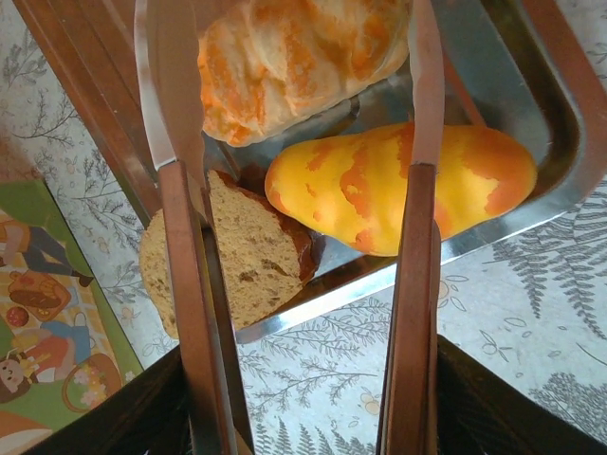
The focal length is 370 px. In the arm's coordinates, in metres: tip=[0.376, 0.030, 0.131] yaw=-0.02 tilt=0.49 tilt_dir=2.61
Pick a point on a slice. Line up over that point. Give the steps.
Slice: at (256, 251)
Spot straight below the gripper: (390, 258)
Offset right in the image ≈ -0.077 m
Offset up in the image ≈ -0.007 m
Image right, in the arm's axes = (cos(yaw), sin(yaw)) = (cos(-0.02), sin(-0.02)) = (1.000, -0.020)
Image up, in the arm's axes = (-sin(yaw), cos(yaw)) = (0.020, 1.000)
Move = offset right × image right + offset up × image up = -0.077 × (1.000, -0.020) + (-0.007) × (0.020, 1.000) = (-0.077, -0.005) m
New position = tip + move = (0.376, 0.030) + (-0.077, -0.005) = (0.299, 0.025) m
Distance to move = √((-0.077)² + (-0.005)²) = 0.077 m
Lined up before moving (within 0.02 m)? 0.077 ≥ 0.02, so no
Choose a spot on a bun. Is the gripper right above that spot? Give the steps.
Bun: at (294, 57)
Spot straight below the gripper: (390, 258)
Offset right in the image ≈ -0.038 m
Offset up in the image ≈ 0.088 m
Image right, in the arm's axes = (cos(yaw), sin(yaw)) = (cos(-0.02), sin(-0.02)) = (1.000, -0.020)
Image up, in the arm's axes = (-sin(yaw), cos(yaw)) = (0.020, 1.000)
Move = offset right × image right + offset up × image up = -0.038 × (1.000, -0.020) + 0.088 × (0.020, 1.000) = (-0.036, 0.089) m
New position = tip + move = (0.376, 0.030) + (-0.036, 0.089) = (0.340, 0.119) m
Distance to move = √((-0.036)² + 0.089²) = 0.096 m
Lined up (within 0.02 m)? 0.096 ≥ 0.02, so no
